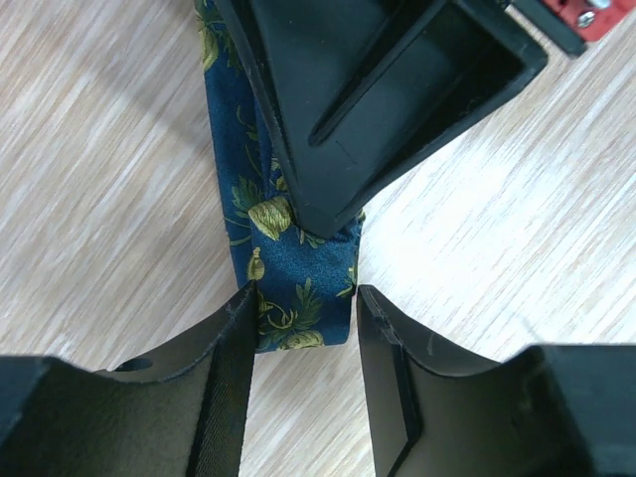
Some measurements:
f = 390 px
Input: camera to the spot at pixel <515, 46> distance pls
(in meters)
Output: 0.068 m
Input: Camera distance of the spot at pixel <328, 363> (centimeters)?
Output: 17.0 cm
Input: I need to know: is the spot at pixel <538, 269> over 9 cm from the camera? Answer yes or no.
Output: yes
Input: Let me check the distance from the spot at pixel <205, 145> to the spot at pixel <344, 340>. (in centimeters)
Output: 9.3 cm
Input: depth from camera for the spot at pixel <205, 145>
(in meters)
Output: 0.154 m
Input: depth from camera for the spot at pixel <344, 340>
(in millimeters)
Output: 147 mm
